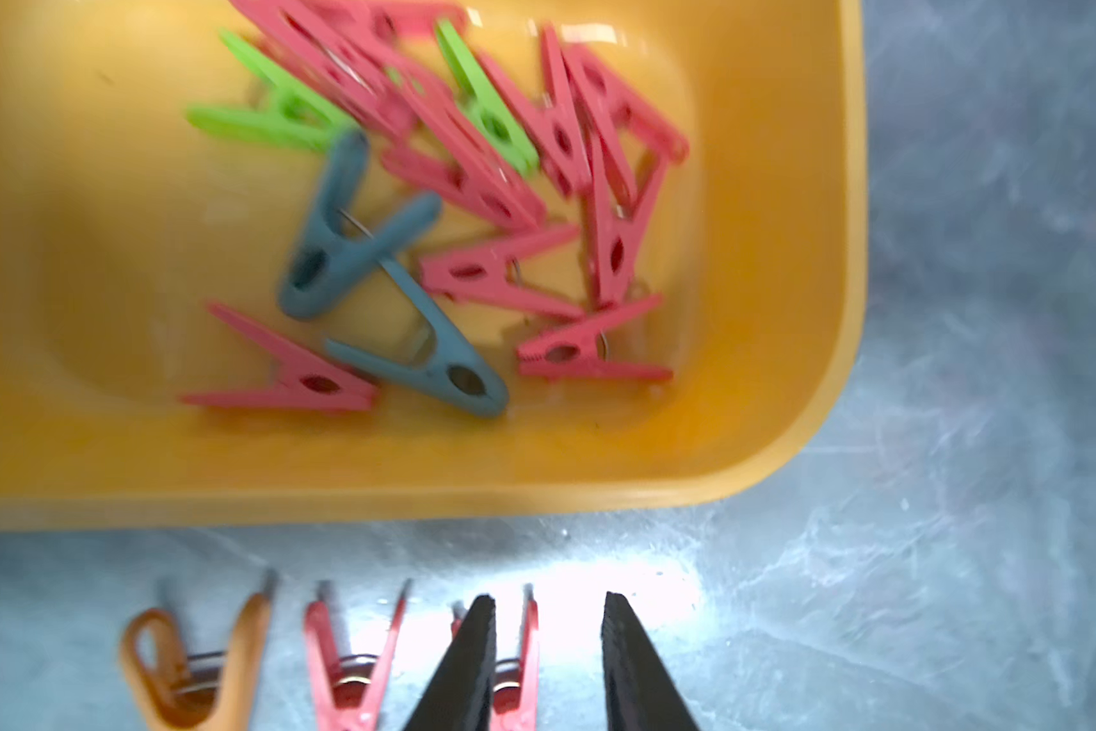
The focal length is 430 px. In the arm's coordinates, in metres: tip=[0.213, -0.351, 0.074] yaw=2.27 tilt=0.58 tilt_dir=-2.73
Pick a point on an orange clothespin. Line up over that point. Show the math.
Orange clothespin: pixel (198, 712)
Where the gripper would land: (526, 539)
Offset right in the picture ≈ -0.099 m
Offset up in the picture ≈ -0.041 m
Picture right, in the arm's axes = (cos(yaw), sin(yaw)) = (cos(2.27), sin(2.27)) = (-0.644, 0.765)
Picture up, in the arm's axes = (-sin(yaw), cos(yaw)) = (-0.765, -0.644)
Move = offset right * picture right + offset up * picture up = -0.099 * (-0.644, 0.765) + (-0.041) * (-0.765, -0.644) = (0.095, -0.049) m
Target = tip + move = (0.213, -0.351) + (0.095, -0.049) = (0.308, -0.400) m
Distance to move = sqrt(0.095^2 + (-0.049)^2) = 0.107 m
Lined up before the move (within 0.02 m)? 0.107 >= 0.02, so no
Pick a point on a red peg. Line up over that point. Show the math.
Red peg: pixel (561, 355)
Where the gripper would land: (526, 539)
Offset right in the picture ≈ 0.010 m
Offset up in the picture ≈ 0.061 m
Picture right, in the arm's axes = (cos(yaw), sin(yaw)) = (cos(2.27), sin(2.27)) = (-0.644, 0.765)
Picture up, in the arm's axes = (-sin(yaw), cos(yaw)) = (-0.765, -0.644)
Move = offset right * picture right + offset up * picture up = 0.010 * (-0.644, 0.765) + 0.061 * (-0.765, -0.644) = (-0.053, -0.032) m
Target = tip + move = (0.213, -0.351) + (-0.053, -0.032) = (0.160, -0.383) m
Distance to move = sqrt((-0.053)^2 + (-0.032)^2) = 0.062 m
Lined up before the move (within 0.02 m)? 0.062 >= 0.02, so no
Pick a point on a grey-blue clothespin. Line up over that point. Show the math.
Grey-blue clothespin: pixel (330, 264)
Where the gripper would land: (526, 539)
Offset right in the picture ≈ -0.063 m
Offset up in the picture ≈ 0.084 m
Picture right, in the arm's axes = (cos(yaw), sin(yaw)) = (cos(2.27), sin(2.27)) = (-0.644, 0.765)
Picture up, in the arm's axes = (-sin(yaw), cos(yaw)) = (-0.765, -0.644)
Move = offset right * picture right + offset up * picture up = -0.063 * (-0.644, 0.765) + 0.084 * (-0.765, -0.644) = (-0.024, -0.102) m
Target = tip + move = (0.213, -0.351) + (-0.024, -0.102) = (0.189, -0.453) m
Distance to move = sqrt((-0.024)^2 + (-0.102)^2) = 0.105 m
Lined up before the move (within 0.02 m)? 0.105 >= 0.02, so no
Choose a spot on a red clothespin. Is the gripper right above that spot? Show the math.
Red clothespin: pixel (314, 384)
Where the gripper would land: (526, 539)
Offset right in the picture ≈ -0.068 m
Offset up in the picture ≈ 0.051 m
Picture right, in the arm's axes = (cos(yaw), sin(yaw)) = (cos(2.27), sin(2.27)) = (-0.644, 0.765)
Picture up, in the arm's axes = (-sin(yaw), cos(yaw)) = (-0.765, -0.644)
Move = offset right * picture right + offset up * picture up = -0.068 * (-0.644, 0.765) + 0.051 * (-0.765, -0.644) = (0.005, -0.085) m
Target = tip + move = (0.213, -0.351) + (0.005, -0.085) = (0.218, -0.436) m
Distance to move = sqrt(0.005^2 + (-0.085)^2) = 0.085 m
Lined up (within 0.02 m)? 0.085 >= 0.02, so no
